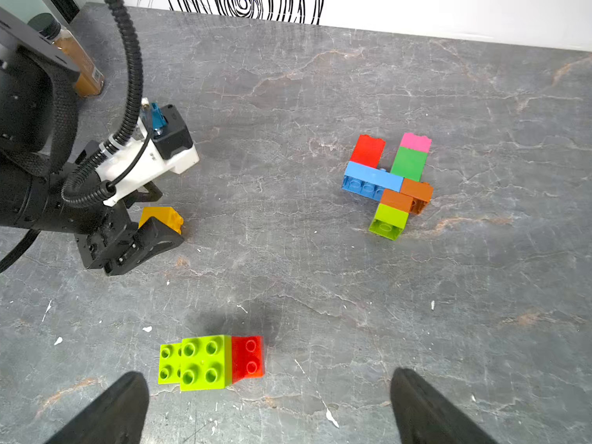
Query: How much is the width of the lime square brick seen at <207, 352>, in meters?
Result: About 0.043 meters across.
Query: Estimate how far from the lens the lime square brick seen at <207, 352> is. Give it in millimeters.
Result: I'd estimate 217 millimeters.
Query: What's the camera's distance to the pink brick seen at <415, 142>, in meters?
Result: The camera is 0.312 meters from the pink brick seen at <415, 142>.
